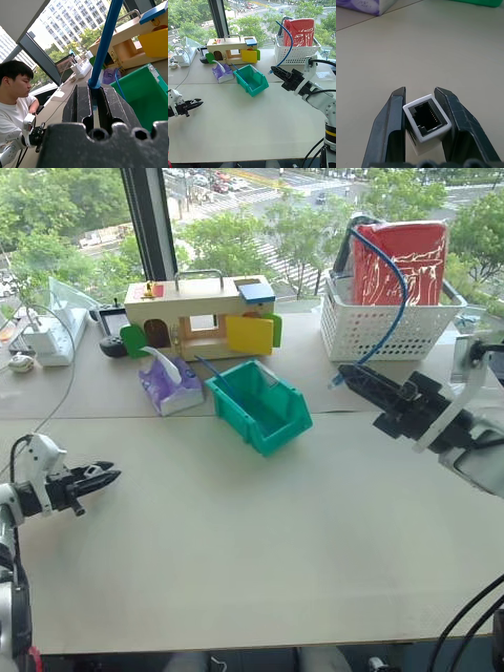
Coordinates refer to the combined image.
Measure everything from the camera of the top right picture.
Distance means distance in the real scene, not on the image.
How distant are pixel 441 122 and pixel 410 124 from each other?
0.62 inches

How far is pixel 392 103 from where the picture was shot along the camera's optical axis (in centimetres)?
7.5

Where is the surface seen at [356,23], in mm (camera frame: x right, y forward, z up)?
(-93, 195, 89)

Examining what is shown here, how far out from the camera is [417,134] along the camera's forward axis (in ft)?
0.22

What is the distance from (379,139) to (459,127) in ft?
0.12

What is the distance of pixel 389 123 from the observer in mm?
63

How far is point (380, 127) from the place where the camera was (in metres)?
0.06

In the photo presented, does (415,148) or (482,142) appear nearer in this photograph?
(482,142)

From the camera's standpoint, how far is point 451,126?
0.07 meters

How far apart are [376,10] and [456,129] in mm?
207

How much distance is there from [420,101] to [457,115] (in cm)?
2.0

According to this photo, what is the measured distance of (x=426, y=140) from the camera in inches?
2.58

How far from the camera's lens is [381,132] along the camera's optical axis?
0.06 metres

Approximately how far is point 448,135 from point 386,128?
0.102 ft

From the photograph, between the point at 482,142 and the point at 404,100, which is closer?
the point at 482,142

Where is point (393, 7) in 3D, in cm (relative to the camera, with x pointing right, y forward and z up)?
(-4.5, 22.8, 12.9)

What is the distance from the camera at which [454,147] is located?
0.07 meters

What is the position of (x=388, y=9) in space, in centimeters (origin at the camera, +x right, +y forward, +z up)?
(-5.2, 22.3, 12.4)

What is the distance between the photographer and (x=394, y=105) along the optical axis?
0.07m

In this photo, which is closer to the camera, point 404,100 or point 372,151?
point 372,151

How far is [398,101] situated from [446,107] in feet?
0.09
